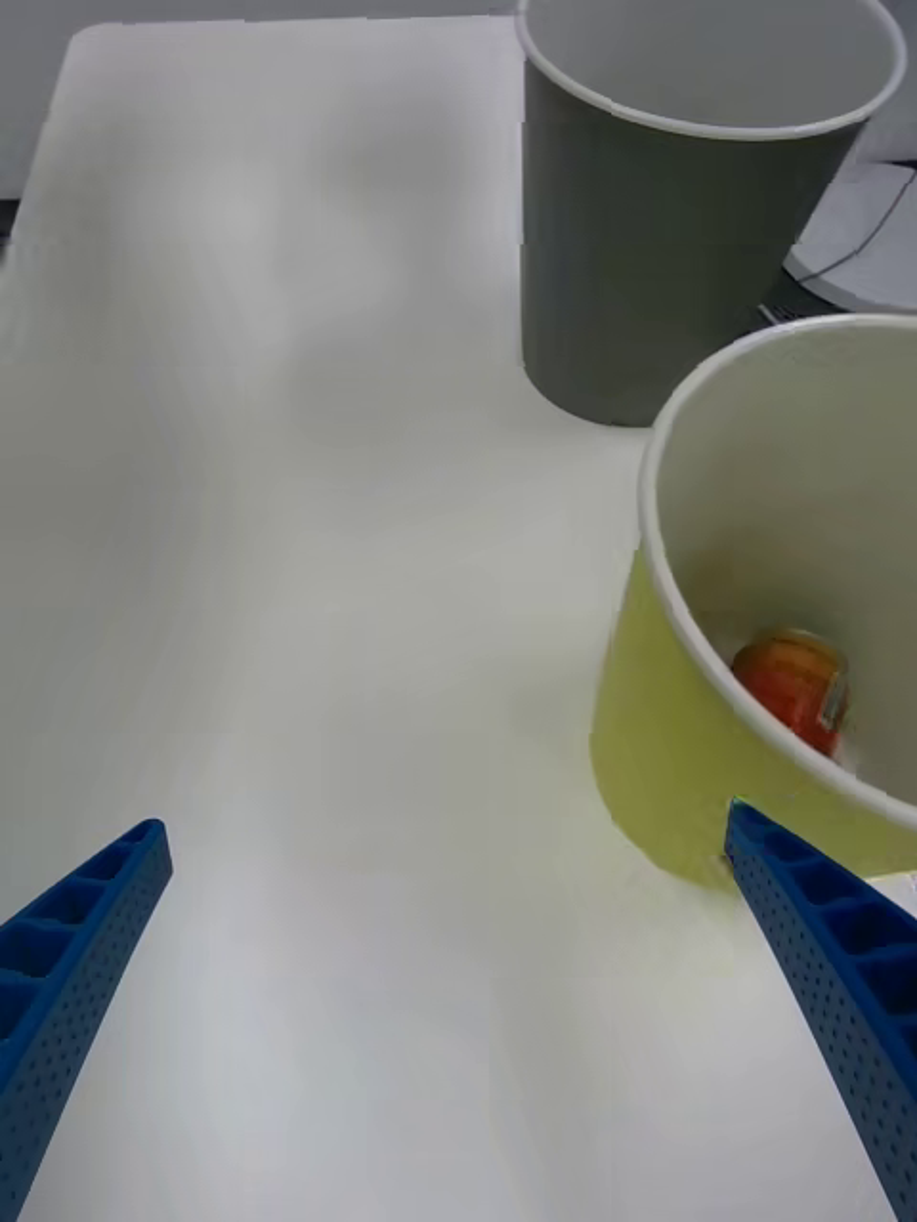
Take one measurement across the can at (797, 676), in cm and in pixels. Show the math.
Physical size ≈ 6.2 cm
Opposite edges: (759, 638), (841, 720)
Size in the image = sqrt((841 - 759)^2 + (720 - 638)^2) = 116 px
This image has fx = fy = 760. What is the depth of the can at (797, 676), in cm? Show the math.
Depth = focal length * physical size / size in the image = 760 * 6.2 / 116 = 40.6 cm
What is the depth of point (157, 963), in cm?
38.8
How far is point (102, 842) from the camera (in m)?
0.42
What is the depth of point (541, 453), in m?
0.57
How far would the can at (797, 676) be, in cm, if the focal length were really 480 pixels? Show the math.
Depth = focal length * physical size / size in the image = 480 * 6.2 / 116 = 25.7 cm
